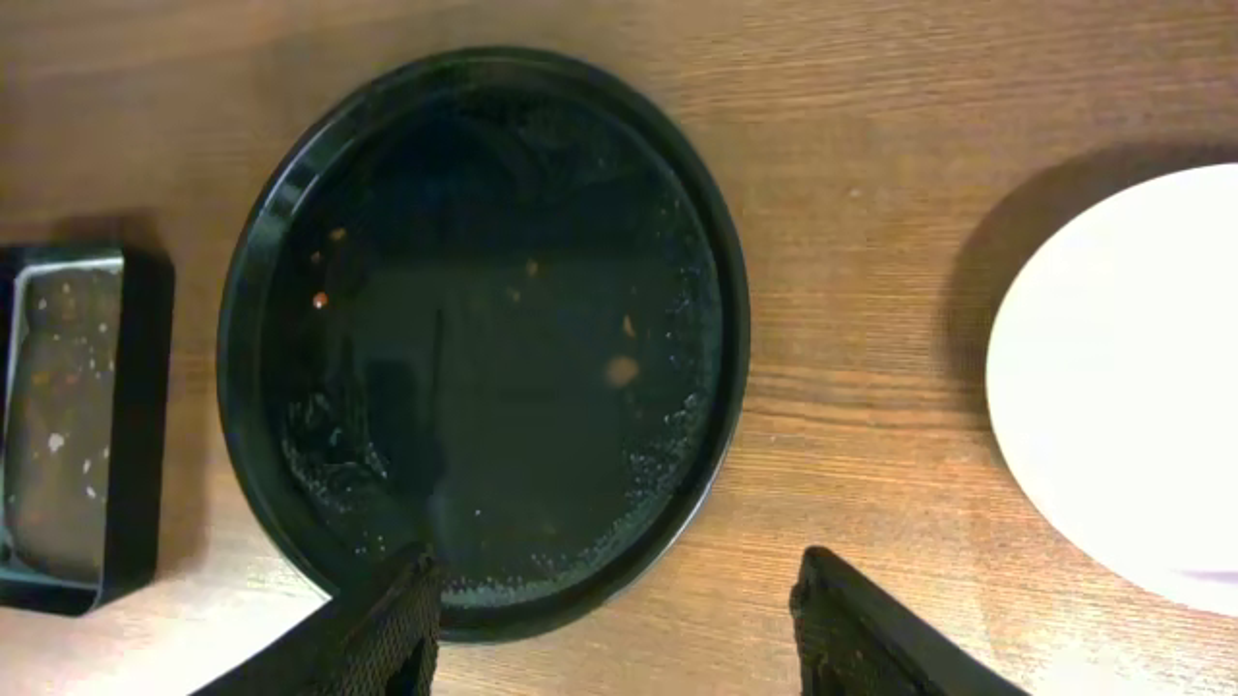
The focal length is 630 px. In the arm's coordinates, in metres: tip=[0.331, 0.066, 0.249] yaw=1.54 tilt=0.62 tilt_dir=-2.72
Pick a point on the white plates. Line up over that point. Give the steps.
White plates: at (1124, 389)
Where the gripper would land: (755, 465)
Offset right in the image ≈ 0.172 m
Offset up in the image ≈ 0.040 m
Image right, in the arm's axes = (cos(yaw), sin(yaw)) = (cos(1.54), sin(1.54)) = (0.031, 1.000)
Image up, in the arm's axes = (-sin(yaw), cos(yaw)) = (-1.000, 0.031)
Move = offset right · image right + offset up · image up = 0.172 · (0.031, 1.000) + 0.040 · (-1.000, 0.031) = (-0.035, 0.173) m
New position = tip + move = (0.331, 0.066) + (-0.035, 0.173) = (0.296, 0.239) m
Distance to move = √((-0.035)² + 0.173²) = 0.177 m
Lined up before moving (within 0.02 m)? 0.177 ≥ 0.02, so no
